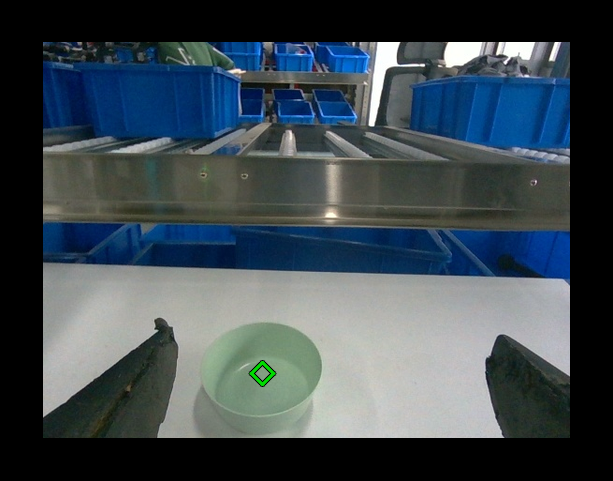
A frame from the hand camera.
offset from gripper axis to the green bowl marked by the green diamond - left 53 millimeters and down 247 millimeters
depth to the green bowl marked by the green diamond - 411 millimeters
